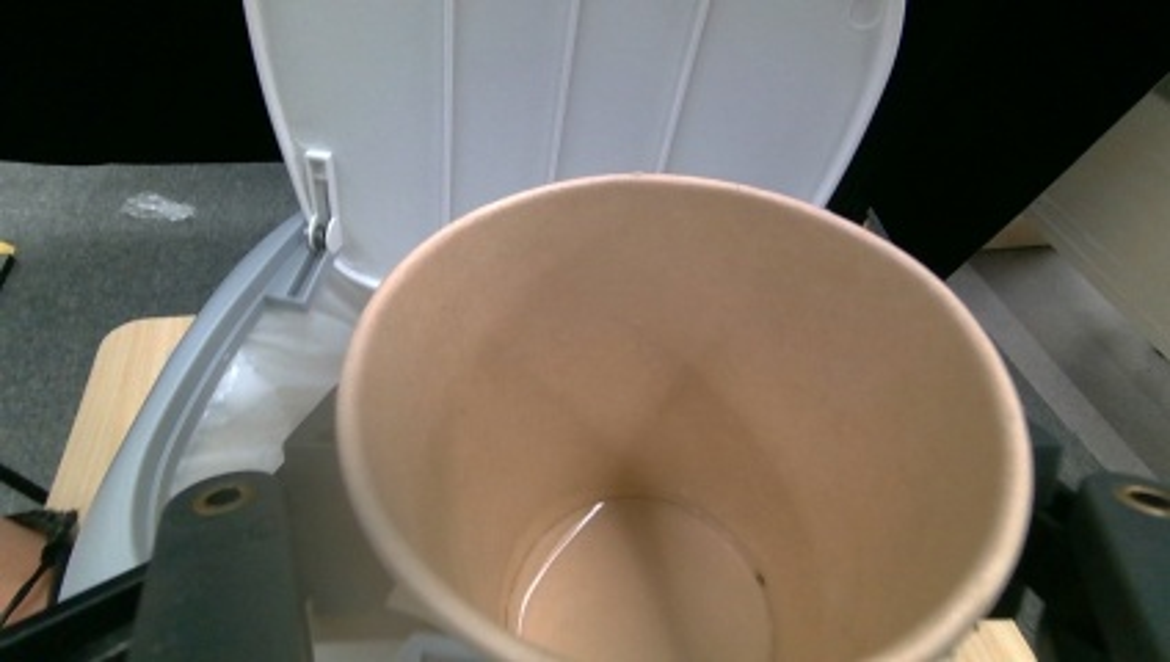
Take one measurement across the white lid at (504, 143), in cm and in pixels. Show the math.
Actual size ≈ 17.1 cm
Opposite edges: (282, 143), (856, 143)
Size in pixels = 856 − 282 = 574 px
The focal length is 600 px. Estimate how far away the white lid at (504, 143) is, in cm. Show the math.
Distance from the camera = focal length × actual size ÷ size in pixels = 600 × 17.1 ÷ 574 = 17.9 cm
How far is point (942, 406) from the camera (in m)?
0.08
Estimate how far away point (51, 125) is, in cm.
117.3
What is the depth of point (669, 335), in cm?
12.6
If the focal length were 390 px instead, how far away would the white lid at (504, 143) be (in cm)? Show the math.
Distance from the camera = focal length × actual size ÷ size in pixels = 390 × 17.1 ÷ 574 = 11.6 cm
